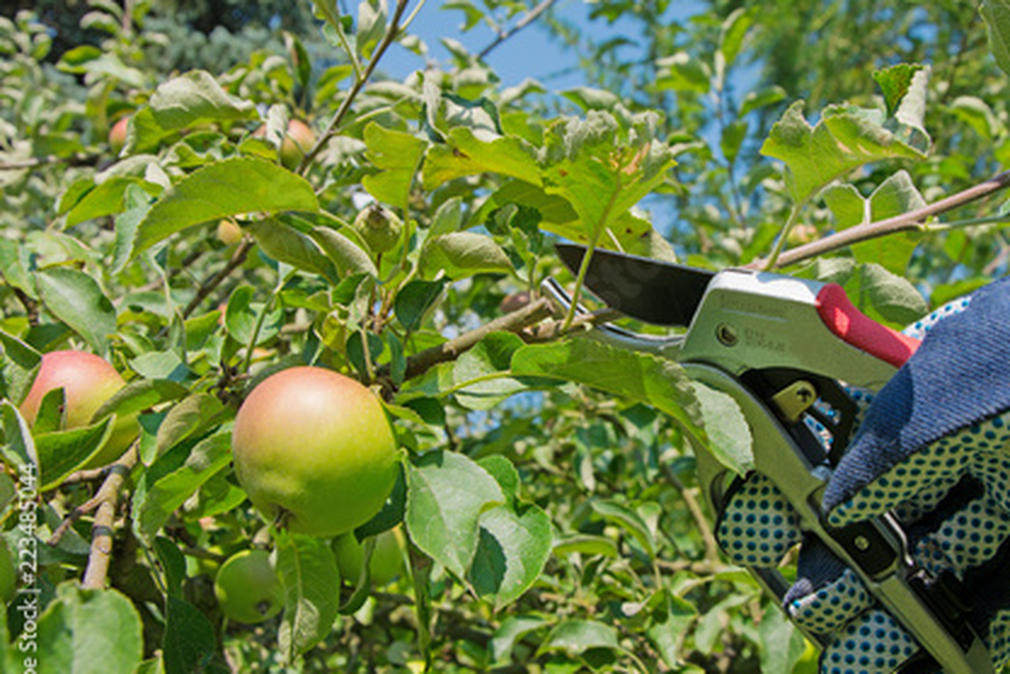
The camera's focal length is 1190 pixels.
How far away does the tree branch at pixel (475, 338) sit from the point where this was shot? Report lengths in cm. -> 44.3 centimetres.
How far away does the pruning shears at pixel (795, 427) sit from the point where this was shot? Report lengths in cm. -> 41.9 centimetres.
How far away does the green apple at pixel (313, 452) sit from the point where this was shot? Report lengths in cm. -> 36.2 centimetres.
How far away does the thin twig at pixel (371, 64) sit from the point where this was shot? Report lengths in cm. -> 49.0 centimetres.
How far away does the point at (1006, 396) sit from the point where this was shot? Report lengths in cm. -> 35.4 centimetres.
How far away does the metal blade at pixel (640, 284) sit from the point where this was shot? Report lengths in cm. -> 42.7 centimetres.
